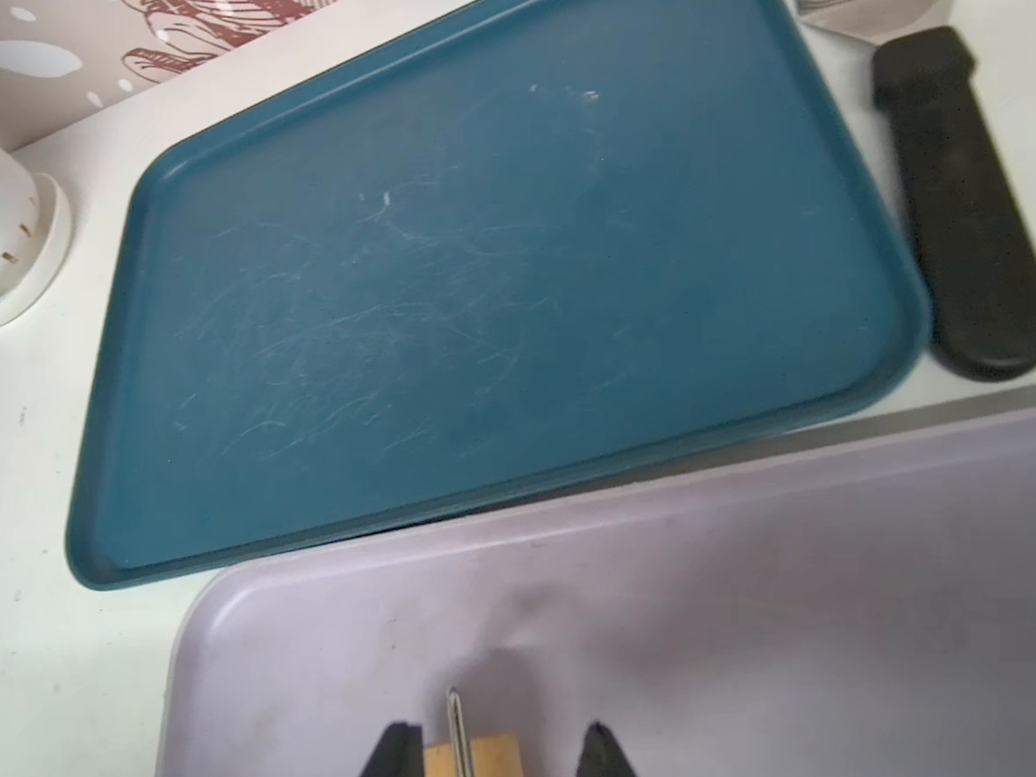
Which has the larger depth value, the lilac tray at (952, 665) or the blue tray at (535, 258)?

blue tray

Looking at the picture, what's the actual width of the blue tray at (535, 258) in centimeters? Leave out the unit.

38.3

